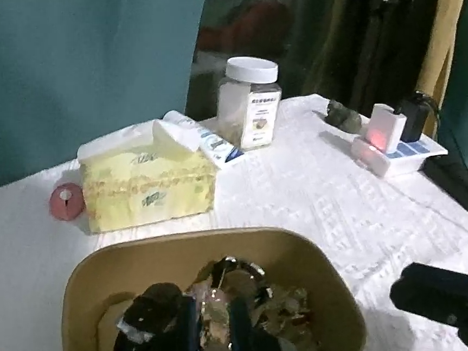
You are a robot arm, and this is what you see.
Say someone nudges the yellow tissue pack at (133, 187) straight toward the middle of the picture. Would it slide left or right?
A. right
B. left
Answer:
A
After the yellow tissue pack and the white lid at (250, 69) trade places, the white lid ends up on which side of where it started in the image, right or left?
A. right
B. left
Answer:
B
